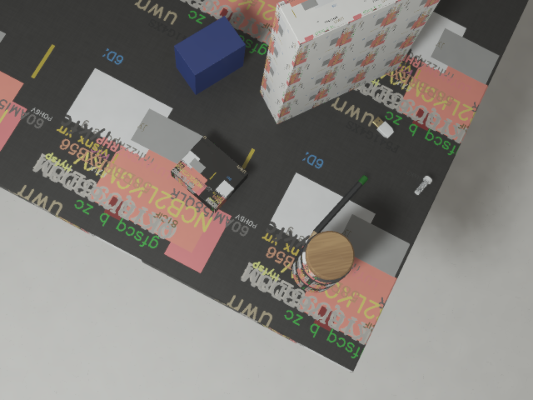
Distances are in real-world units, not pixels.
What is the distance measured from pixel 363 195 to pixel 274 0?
32.6 centimetres

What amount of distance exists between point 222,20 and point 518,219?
3.719 feet

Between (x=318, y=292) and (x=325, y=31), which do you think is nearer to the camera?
(x=325, y=31)

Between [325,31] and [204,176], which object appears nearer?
[325,31]

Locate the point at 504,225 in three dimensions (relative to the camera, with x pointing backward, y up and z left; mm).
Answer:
(-1893, -63, -592)

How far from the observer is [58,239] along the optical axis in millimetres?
1800

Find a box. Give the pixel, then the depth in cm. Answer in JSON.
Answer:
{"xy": [209, 174], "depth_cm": 104.9}

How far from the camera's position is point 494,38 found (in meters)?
1.16

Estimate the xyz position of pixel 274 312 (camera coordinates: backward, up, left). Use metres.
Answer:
(-1.042, -0.154, -0.011)

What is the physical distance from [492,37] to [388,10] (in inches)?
14.09

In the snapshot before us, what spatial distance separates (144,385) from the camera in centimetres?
174.1

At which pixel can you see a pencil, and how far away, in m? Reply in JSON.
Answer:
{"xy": [339, 206], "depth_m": 1.073}

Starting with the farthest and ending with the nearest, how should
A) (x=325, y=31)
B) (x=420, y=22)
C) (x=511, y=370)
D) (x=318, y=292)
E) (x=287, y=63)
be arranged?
(x=511, y=370)
(x=318, y=292)
(x=420, y=22)
(x=287, y=63)
(x=325, y=31)

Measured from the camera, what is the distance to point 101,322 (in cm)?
176.4

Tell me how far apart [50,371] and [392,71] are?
1.08 meters

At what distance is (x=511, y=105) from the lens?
6.451 ft

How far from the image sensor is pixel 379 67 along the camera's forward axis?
107.7 centimetres

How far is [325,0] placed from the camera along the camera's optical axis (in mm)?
848

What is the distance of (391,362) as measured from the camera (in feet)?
5.89
